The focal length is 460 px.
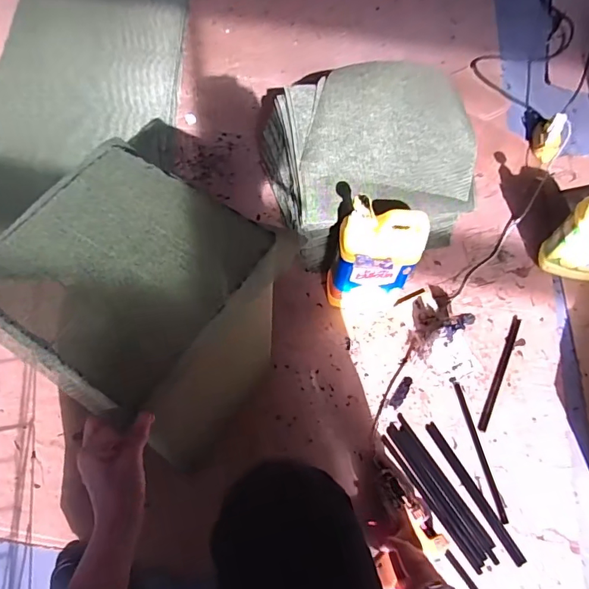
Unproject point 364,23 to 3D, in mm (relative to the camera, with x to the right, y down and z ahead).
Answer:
(200, -793, 1521)

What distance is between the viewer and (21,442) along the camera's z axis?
80.1 centimetres

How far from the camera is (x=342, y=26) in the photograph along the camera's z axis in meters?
1.515

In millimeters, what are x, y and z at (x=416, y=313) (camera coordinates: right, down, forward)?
(255, 50, 994)

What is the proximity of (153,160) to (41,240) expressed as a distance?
0.625 metres

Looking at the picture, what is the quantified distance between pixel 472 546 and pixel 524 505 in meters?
0.127

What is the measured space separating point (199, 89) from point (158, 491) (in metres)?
1.062

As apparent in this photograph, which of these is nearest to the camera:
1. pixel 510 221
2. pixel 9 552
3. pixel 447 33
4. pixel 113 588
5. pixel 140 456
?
pixel 113 588

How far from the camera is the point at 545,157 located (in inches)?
48.18

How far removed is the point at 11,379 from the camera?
864 mm

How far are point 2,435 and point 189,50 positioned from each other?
1.148m

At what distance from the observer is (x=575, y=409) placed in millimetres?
915

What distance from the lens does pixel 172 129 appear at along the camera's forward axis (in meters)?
1.213

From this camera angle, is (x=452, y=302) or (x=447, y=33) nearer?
(x=452, y=302)

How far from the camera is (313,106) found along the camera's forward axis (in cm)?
97.3

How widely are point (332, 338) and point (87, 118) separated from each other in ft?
2.639

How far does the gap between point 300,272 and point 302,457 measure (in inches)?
16.28

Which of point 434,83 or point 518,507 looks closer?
point 518,507

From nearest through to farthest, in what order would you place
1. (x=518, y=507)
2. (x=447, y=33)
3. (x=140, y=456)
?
(x=140, y=456) < (x=518, y=507) < (x=447, y=33)

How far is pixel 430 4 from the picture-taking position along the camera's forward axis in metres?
1.552

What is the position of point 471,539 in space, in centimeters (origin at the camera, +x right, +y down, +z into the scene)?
(30.8, 43.5, 77.1)

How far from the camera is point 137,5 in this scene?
1395 millimetres
